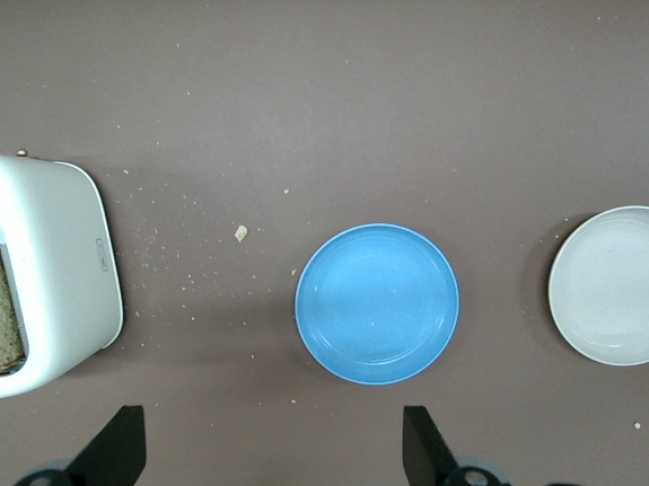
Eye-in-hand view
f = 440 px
Which do the jaws come closer to, the toaster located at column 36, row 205 or the blue plate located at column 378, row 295?
=> The toaster
